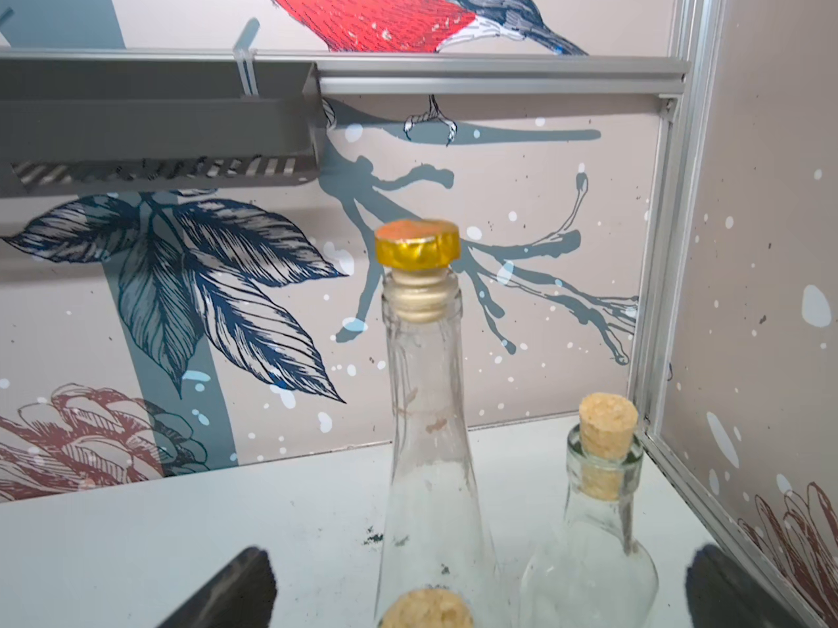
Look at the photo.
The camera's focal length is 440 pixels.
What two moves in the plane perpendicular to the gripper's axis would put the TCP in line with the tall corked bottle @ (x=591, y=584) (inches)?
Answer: right: 1.8 in, down: 3.6 in
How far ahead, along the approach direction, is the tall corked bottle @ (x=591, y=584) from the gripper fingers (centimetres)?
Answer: 5.8 cm
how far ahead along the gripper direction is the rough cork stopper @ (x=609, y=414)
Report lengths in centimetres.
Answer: 7.5 cm
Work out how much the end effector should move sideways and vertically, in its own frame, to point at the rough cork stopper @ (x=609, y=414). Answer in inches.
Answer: right: 1.9 in, down: 0.8 in
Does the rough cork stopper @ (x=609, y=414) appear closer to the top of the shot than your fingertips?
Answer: yes
